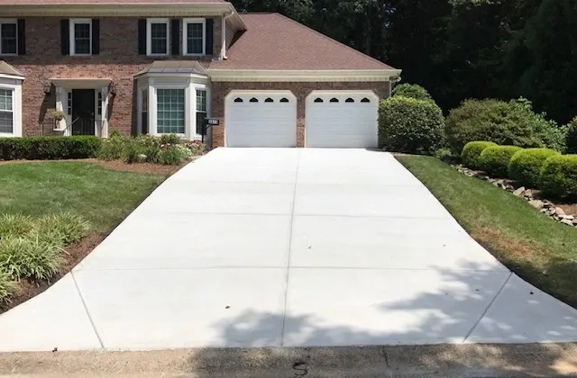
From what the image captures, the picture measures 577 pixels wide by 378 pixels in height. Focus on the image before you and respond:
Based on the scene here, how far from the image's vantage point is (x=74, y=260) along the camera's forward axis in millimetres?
7418

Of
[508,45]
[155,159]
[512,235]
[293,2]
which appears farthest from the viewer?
[293,2]

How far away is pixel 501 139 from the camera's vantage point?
16.3 meters

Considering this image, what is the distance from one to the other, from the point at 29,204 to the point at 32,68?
587 inches

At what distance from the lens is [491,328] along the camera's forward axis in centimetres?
538

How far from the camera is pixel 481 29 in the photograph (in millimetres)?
33125

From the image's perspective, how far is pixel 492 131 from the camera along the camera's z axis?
16.5m

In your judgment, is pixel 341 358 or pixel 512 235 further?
pixel 512 235

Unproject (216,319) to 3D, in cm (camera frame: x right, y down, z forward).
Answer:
(-71, 130, 559)

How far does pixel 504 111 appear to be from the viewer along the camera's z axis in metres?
16.8

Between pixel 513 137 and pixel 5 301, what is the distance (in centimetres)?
1422

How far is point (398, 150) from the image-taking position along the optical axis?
19.5 metres

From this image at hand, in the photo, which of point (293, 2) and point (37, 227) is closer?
point (37, 227)

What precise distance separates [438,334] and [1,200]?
8187mm

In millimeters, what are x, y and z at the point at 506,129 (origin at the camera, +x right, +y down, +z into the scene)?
(6310, -1737, 16344)

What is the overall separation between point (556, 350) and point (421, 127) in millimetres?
14453

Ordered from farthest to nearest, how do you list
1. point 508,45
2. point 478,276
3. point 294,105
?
point 508,45 → point 294,105 → point 478,276

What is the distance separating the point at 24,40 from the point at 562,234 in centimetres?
2130

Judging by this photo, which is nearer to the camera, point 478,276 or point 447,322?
point 447,322

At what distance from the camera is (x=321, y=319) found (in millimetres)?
5609

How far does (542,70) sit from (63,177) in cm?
2214

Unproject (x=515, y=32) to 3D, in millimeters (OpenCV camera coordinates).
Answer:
(11917, -8221, 29641)

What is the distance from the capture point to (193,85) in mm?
20828
